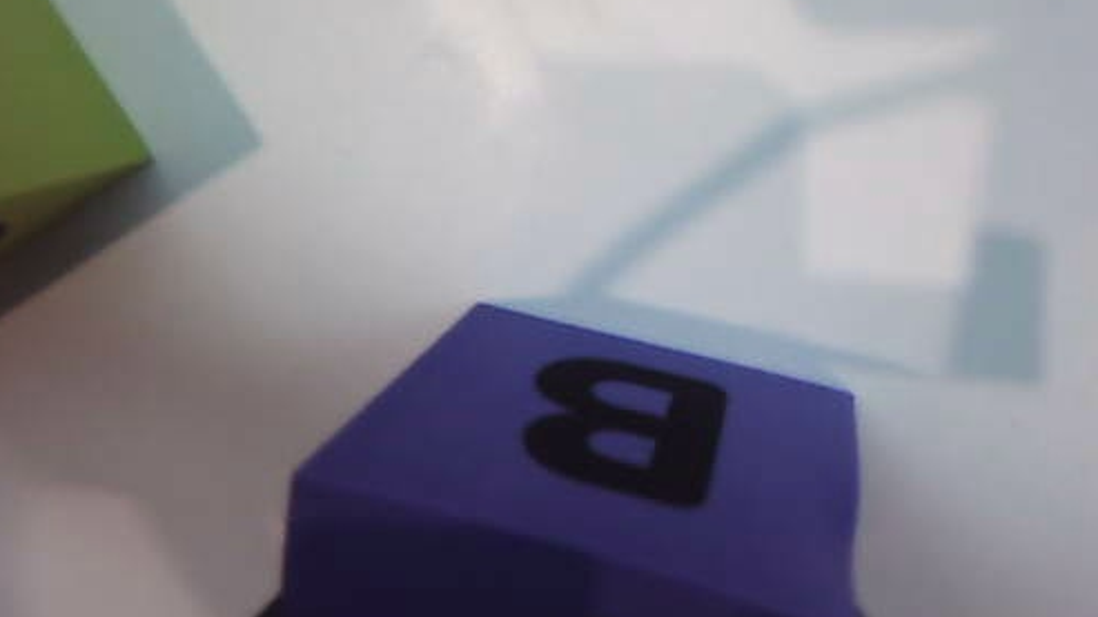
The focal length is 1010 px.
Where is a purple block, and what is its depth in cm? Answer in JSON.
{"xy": [577, 535], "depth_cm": 8.1}
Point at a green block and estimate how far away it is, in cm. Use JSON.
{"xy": [38, 130], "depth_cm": 11.7}
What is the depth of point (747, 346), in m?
0.128
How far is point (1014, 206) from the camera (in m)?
0.119
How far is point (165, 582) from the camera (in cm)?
15.0
